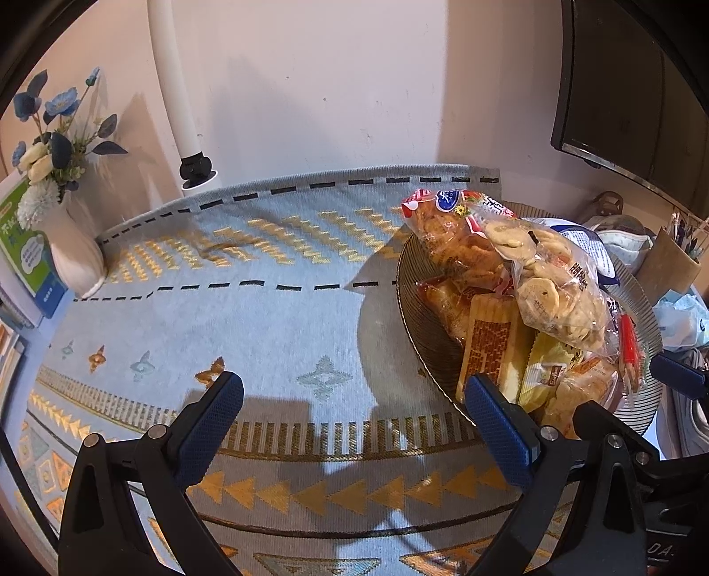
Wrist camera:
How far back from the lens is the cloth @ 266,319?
25.4 cm
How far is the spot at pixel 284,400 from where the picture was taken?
20.2 cm
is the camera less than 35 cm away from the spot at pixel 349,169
yes
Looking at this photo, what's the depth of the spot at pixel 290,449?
17.4 cm
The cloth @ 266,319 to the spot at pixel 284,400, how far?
8.5 cm
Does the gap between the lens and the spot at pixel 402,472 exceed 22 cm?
no
